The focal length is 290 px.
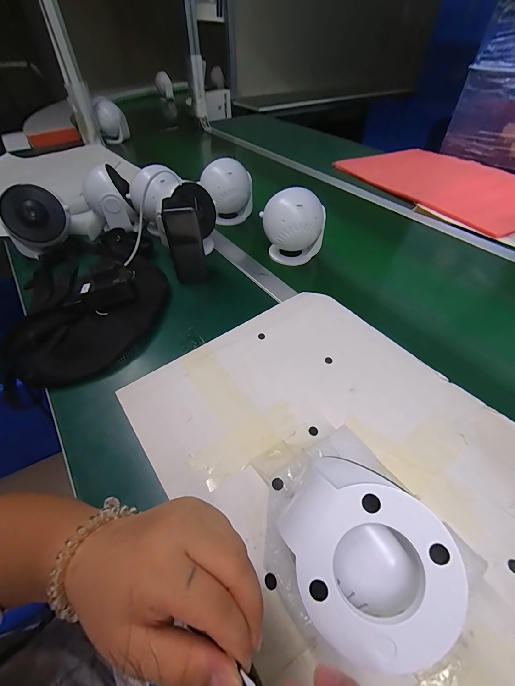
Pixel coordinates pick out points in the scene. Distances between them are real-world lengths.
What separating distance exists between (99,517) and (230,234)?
2.132ft

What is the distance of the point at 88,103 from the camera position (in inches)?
41.49

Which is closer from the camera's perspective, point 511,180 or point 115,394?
point 115,394

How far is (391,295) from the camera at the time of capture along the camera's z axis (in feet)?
4.323

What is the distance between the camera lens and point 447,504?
0.281m

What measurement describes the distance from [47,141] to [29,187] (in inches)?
34.03

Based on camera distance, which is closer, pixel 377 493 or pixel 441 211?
pixel 377 493

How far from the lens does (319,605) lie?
0.156 metres

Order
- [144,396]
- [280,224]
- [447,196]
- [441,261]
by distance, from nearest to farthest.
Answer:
[144,396], [280,224], [447,196], [441,261]

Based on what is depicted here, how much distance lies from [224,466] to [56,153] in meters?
1.292

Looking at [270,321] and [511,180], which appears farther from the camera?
[511,180]

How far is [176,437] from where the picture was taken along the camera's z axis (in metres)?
0.330

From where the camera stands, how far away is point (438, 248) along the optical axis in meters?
1.107

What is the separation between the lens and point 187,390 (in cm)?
36.8

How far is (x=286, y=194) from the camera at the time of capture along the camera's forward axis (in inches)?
19.43

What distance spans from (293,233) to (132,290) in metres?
0.284

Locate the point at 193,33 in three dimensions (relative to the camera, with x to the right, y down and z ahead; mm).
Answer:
(-224, -1094, 1028)

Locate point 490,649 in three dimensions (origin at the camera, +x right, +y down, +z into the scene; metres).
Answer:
(0.172, 0.227, 0.216)

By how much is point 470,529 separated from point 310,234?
458 millimetres

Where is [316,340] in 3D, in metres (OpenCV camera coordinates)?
(0.086, -0.004, 0.427)

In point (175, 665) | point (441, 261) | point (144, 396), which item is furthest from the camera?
point (441, 261)

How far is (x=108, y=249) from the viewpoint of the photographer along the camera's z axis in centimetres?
55.3

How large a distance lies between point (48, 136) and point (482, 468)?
159.4cm
